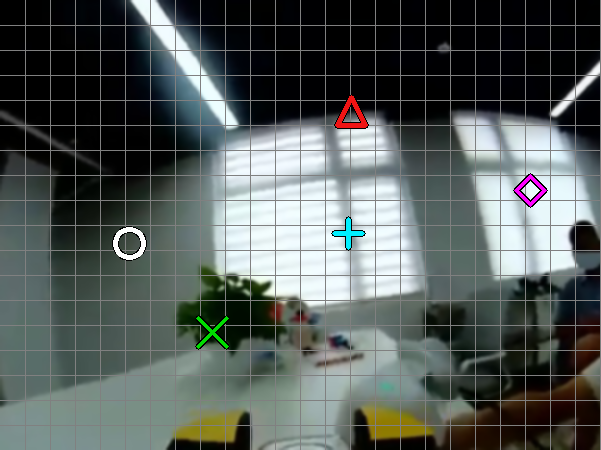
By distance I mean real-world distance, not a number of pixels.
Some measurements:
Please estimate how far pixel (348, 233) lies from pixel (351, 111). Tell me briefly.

About 1.24 m, straight-line.

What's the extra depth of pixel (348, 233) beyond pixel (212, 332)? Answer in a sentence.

It's 1.63 m deeper.

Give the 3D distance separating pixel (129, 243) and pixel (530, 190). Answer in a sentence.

They're about 4.07 m apart.

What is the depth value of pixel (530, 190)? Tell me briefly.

Approximately 2.21 m.

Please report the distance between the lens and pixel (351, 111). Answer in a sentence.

Pixel (351, 111) sits about 2.67 m away.

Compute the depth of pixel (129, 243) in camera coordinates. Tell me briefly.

Close to 2.58 m.

